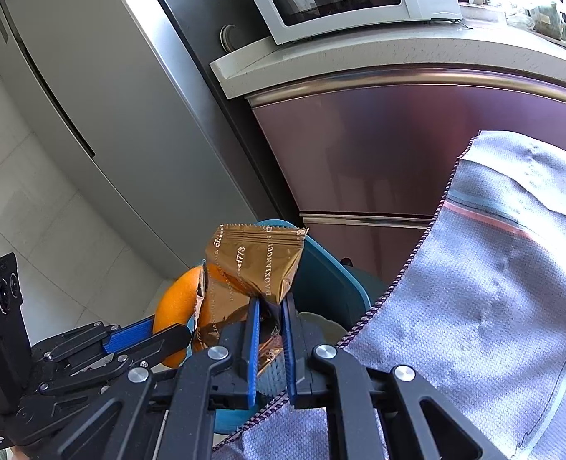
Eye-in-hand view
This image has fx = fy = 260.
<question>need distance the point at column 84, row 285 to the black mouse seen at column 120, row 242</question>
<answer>not in the image</answer>
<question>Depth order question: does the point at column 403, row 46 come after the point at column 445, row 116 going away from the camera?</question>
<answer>no</answer>
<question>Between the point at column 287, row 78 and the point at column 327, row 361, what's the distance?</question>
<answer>42.2 centimetres</answer>
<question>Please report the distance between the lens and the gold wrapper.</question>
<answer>11.3 centimetres</answer>
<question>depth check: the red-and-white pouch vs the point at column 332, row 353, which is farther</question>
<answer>no red-and-white pouch in this image</answer>
